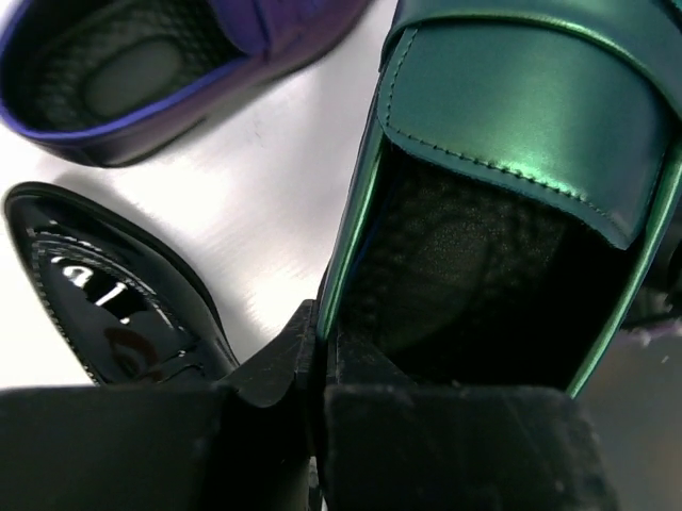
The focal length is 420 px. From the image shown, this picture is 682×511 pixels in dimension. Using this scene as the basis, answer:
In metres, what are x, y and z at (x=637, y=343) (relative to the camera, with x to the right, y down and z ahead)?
(0.297, 0.083, 0.417)

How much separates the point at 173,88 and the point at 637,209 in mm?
249

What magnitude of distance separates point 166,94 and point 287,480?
248 millimetres

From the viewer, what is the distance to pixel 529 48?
0.081m

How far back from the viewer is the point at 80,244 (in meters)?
0.251

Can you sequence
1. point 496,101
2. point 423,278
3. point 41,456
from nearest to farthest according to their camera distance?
point 41,456 < point 496,101 < point 423,278

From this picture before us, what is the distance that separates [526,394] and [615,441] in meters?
0.529

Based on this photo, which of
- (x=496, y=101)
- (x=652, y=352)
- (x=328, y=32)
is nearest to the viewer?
(x=496, y=101)

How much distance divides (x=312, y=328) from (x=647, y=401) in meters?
0.484

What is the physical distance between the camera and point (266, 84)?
290mm

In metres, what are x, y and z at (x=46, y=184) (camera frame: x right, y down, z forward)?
(-0.182, -0.047, 0.252)

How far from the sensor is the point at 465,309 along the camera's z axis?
0.152 metres

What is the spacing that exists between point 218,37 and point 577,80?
0.234 meters

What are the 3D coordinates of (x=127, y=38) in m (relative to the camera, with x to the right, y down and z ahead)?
(-0.124, -0.127, 0.236)

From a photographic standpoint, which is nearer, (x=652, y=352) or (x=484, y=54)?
(x=484, y=54)

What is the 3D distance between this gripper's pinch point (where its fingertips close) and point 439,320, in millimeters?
42

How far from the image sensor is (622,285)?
10.7 centimetres

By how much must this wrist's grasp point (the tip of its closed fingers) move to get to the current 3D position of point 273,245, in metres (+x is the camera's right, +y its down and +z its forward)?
(-0.048, -0.029, 0.169)

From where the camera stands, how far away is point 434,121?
8.3 centimetres

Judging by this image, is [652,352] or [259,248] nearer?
[259,248]

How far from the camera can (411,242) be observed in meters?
0.152

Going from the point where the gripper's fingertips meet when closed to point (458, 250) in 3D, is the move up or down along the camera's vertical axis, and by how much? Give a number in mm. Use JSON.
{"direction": "up", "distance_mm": 20}

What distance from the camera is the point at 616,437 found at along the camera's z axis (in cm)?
44.3

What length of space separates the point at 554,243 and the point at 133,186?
26.8 cm

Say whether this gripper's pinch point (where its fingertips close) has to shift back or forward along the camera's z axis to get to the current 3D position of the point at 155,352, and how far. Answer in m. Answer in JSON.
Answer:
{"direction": "forward", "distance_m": 0.116}

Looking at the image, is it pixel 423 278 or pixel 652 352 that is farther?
pixel 652 352

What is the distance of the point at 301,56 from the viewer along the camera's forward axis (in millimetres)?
264
